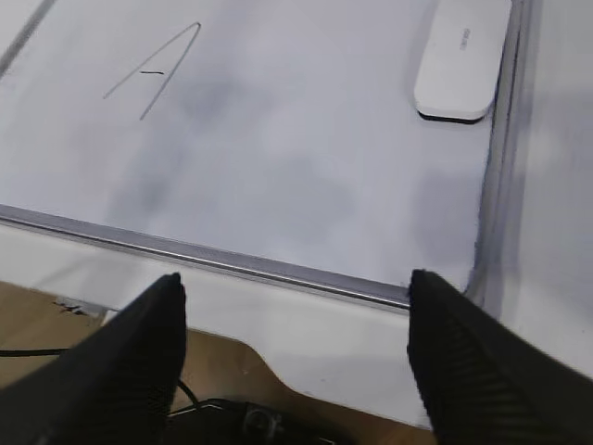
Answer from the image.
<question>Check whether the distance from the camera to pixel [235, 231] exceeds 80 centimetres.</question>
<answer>no</answer>
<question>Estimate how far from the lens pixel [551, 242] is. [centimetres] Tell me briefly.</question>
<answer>Pixel [551, 242] has a depth from the camera of 32.5 centimetres.</answer>
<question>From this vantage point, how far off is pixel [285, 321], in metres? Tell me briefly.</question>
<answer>Pixel [285, 321] sits 0.341 metres from the camera.</answer>
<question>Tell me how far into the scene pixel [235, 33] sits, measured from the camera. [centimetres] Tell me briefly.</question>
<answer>The range from the camera to pixel [235, 33] is 50.1 centimetres.</answer>
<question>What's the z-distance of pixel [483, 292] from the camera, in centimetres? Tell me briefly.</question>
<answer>Measured from the camera, pixel [483, 292] is 30.6 centimetres away.</answer>
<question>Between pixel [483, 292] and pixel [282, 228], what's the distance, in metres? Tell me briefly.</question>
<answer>A straight line from pixel [483, 292] to pixel [282, 228] would be 0.158 metres long.</answer>
